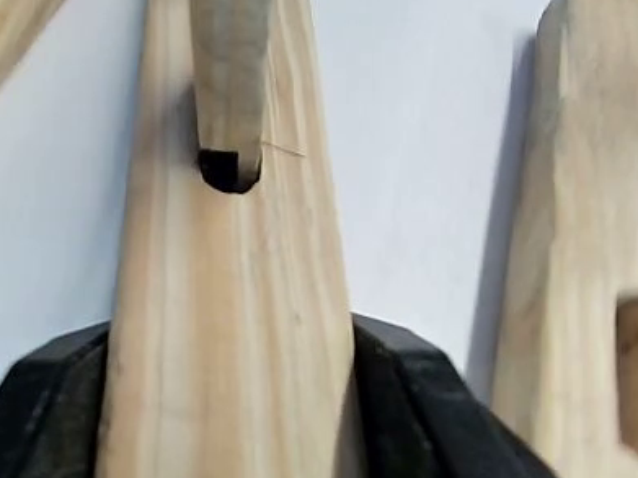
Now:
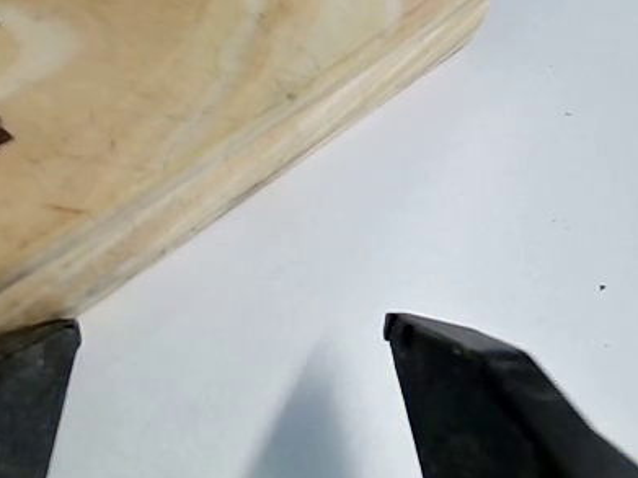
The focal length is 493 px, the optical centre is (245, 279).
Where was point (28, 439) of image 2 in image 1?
on the gripper
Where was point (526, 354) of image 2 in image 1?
on the gripper
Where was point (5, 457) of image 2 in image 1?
on the gripper
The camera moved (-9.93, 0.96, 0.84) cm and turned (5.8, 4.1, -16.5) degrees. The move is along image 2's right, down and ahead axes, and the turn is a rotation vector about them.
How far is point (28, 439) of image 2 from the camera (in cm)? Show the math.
In image 1: it moves with the camera, so can't triangulate
Depth ≈ 7.6 cm
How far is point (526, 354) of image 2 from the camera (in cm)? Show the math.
In image 1: it moves with the camera, so can't triangulate
Depth ≈ 7.1 cm
